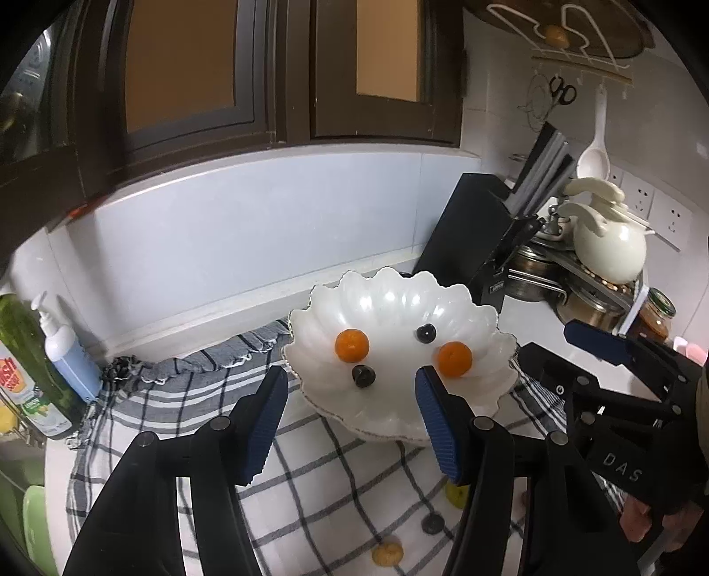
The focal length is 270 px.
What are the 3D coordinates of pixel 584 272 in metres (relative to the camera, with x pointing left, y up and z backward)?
(-0.396, 0.049, -0.336)

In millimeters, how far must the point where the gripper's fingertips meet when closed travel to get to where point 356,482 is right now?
178

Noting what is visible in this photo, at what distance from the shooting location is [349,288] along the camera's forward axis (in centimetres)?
40.6

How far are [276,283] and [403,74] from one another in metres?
0.46

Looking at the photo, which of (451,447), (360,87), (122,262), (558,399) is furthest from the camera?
(360,87)

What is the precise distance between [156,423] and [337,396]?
0.803 ft

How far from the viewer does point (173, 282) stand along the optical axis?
0.32m

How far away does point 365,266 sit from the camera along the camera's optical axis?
1.564 feet

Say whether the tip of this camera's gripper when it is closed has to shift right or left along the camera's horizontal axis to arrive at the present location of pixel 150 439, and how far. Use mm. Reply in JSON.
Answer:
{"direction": "left", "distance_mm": 63}

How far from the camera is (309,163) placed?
0.33 meters

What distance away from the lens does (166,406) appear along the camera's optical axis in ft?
0.93

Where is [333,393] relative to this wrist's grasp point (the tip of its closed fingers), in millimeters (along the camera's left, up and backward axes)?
(20, -71, -172)

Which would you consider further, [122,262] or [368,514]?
[122,262]

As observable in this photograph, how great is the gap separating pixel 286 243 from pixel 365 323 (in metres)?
0.17

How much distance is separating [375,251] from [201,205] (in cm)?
30.3

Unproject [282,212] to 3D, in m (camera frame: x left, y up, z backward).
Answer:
(0.096, 0.122, -0.355)

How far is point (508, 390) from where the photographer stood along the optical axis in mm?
244

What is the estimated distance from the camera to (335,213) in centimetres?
39.8

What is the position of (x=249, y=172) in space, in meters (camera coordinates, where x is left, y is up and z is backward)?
(0.128, 0.162, -0.300)

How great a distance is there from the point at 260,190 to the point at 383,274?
0.22m

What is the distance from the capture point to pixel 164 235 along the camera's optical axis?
0.28 metres

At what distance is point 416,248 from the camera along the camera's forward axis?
52.9cm

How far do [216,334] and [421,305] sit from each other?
1.044ft

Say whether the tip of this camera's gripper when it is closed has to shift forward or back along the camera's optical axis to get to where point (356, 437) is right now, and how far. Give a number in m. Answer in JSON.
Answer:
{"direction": "forward", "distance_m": 0.143}

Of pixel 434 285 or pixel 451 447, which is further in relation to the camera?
pixel 434 285

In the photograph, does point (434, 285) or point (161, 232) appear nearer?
point (161, 232)

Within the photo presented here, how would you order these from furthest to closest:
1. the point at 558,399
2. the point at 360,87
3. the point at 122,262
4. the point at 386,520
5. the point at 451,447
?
the point at 360,87 → the point at 558,399 → the point at 122,262 → the point at 386,520 → the point at 451,447
